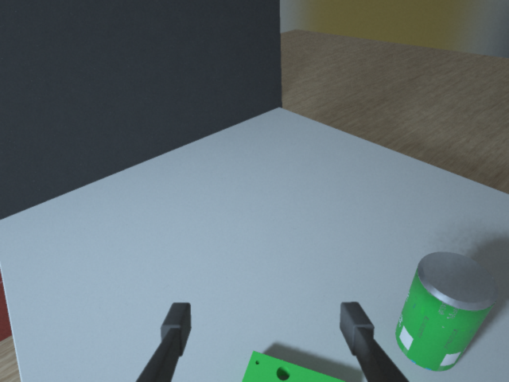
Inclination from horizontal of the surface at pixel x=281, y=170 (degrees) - 0 deg
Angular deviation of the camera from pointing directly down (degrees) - 53 deg
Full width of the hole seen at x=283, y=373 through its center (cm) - 1.4 cm
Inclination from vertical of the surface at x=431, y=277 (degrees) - 89 deg
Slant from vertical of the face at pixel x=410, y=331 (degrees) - 0 deg
